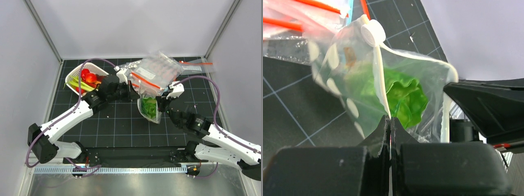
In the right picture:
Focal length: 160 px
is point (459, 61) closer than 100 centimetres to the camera Yes.
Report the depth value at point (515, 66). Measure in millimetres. 546 millimetres from the camera.
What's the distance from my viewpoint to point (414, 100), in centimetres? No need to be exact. It's roughly 20 centimetres from the lens.
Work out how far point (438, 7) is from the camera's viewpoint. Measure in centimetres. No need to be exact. Depth: 61 centimetres.
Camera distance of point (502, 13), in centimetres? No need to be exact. 50 centimetres.
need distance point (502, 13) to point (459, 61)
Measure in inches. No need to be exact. They're about 8 inches apart.
